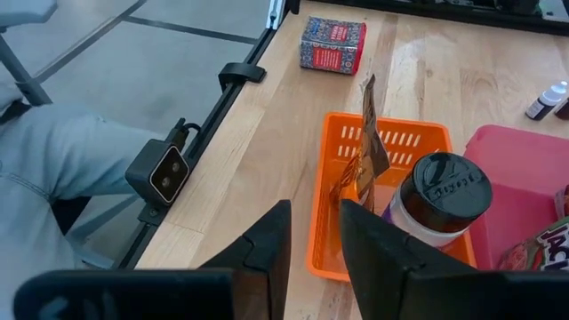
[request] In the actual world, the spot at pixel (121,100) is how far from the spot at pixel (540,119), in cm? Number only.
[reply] 180.3
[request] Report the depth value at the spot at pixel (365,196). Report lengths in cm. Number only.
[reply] 18.9
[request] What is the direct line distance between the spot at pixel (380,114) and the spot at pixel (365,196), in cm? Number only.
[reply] 19.4
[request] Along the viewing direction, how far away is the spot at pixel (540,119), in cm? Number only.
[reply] 34.4
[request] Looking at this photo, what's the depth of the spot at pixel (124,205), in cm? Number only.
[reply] 110.2
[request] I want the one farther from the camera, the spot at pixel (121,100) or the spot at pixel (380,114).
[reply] spot at pixel (121,100)
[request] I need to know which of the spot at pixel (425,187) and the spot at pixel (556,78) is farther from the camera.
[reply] spot at pixel (556,78)
